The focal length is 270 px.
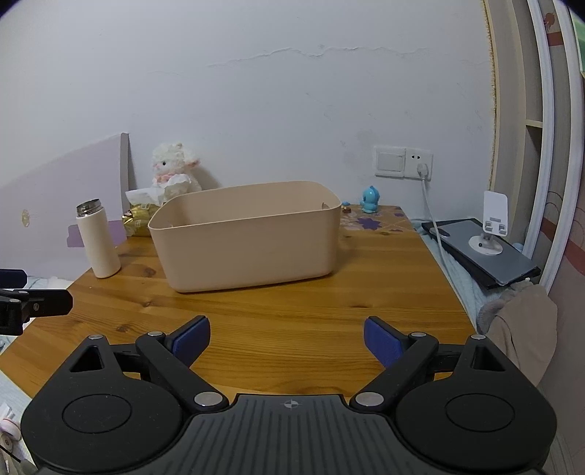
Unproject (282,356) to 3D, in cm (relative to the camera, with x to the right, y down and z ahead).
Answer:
(-1.3, 11.1, 28.8)

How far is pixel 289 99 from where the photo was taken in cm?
63.3

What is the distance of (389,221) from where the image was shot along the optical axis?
24.78 inches

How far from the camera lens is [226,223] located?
33.5 centimetres

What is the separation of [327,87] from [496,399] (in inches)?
28.96

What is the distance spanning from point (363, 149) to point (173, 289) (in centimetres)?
57.9

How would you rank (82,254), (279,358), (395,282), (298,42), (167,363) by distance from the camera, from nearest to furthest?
(167,363) → (279,358) → (395,282) → (298,42) → (82,254)

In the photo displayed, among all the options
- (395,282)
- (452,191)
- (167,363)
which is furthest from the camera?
(452,191)

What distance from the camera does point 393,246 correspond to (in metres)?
0.511

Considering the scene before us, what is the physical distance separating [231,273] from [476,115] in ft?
2.543

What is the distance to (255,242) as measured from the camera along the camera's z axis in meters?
0.357

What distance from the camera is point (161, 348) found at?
0.078m

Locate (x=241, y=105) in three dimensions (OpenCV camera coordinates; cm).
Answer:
(-14.3, -40.7, 64.9)

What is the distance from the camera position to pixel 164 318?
345mm

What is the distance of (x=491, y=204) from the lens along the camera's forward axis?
508 millimetres

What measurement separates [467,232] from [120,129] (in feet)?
3.606

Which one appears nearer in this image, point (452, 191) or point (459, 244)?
point (459, 244)

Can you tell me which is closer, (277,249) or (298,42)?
(277,249)

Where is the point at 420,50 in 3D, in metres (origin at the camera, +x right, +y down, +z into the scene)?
(0.339, -0.552, 0.517)

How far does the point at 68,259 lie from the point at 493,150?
154.8cm

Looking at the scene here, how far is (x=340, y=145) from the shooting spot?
681 millimetres

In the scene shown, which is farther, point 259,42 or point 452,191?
point 452,191

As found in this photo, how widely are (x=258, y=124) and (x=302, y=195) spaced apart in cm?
29.8
